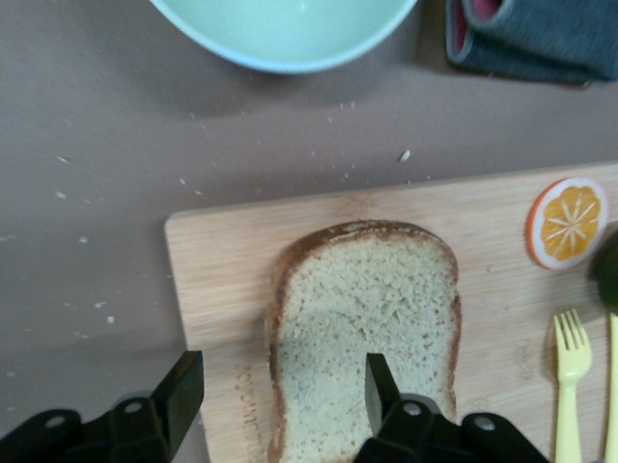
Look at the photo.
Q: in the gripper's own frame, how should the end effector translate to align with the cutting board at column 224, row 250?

Correction is 3.3 cm to the left and 4.8 cm up.

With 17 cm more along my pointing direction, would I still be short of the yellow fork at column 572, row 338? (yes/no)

no

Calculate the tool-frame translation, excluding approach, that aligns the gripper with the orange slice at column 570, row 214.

You'd go 16.9 cm to the right and 6.3 cm up.

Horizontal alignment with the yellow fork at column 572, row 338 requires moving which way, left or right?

Should be right.

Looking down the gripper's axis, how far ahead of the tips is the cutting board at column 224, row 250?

3.1 cm in the pointing direction.

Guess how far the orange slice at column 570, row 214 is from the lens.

The camera is 22.5 cm from the orange slice at column 570, row 214.

